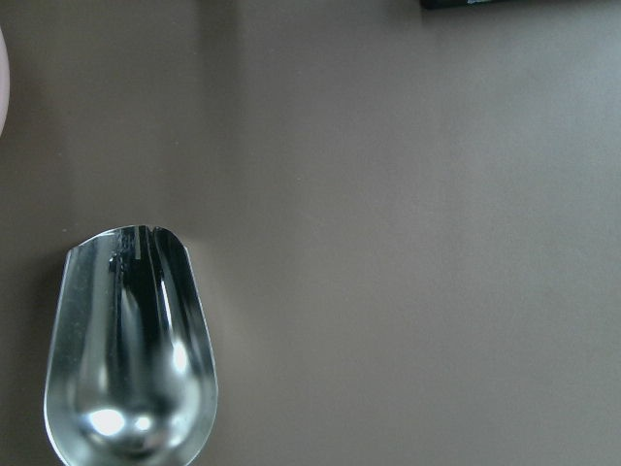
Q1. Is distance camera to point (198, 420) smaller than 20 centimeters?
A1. no

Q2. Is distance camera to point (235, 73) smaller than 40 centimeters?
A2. yes

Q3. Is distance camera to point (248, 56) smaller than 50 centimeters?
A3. yes

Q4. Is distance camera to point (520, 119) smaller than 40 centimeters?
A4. yes

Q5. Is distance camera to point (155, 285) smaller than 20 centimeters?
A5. no

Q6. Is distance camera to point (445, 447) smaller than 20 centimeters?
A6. no

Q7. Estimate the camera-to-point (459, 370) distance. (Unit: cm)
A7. It's about 31.1 centimeters away.

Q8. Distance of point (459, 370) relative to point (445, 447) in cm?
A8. The distance is about 5.6 centimeters.

